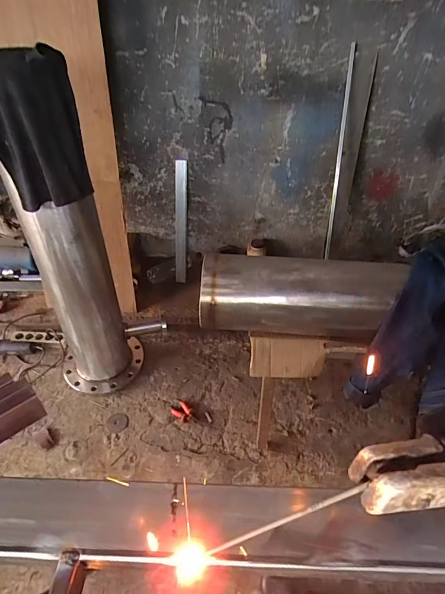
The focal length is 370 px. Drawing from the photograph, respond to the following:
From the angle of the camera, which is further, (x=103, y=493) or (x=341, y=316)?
(x=341, y=316)

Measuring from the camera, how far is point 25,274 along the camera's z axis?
2.041 meters

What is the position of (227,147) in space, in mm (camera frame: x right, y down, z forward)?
(24, -698, 1746)

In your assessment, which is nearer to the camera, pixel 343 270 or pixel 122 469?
pixel 343 270

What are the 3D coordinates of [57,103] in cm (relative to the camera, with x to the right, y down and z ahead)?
(-38.3, -45.0, 85.5)

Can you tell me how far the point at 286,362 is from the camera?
1.090m

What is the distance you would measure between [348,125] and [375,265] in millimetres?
841

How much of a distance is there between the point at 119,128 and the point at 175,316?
0.915 m

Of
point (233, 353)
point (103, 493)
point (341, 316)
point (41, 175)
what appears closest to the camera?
point (103, 493)

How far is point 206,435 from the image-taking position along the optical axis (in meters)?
1.383

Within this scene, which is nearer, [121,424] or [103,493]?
[103,493]

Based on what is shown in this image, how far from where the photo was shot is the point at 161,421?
1.415m

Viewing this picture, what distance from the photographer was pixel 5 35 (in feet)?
4.020

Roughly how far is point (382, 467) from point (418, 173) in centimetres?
190.0

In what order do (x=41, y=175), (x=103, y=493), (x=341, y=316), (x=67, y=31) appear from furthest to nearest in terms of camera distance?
(x=67, y=31)
(x=341, y=316)
(x=41, y=175)
(x=103, y=493)

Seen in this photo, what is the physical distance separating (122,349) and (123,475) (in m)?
0.481

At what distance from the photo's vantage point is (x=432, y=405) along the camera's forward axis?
103.5cm

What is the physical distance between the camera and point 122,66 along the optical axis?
1523 millimetres

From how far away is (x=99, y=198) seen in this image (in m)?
1.571

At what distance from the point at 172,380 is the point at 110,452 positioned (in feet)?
1.195

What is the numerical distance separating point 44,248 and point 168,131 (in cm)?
91.3

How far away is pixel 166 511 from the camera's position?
0.925 ft

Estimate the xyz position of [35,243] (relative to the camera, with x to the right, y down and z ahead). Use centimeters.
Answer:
(-54.5, -15.6, 107.0)
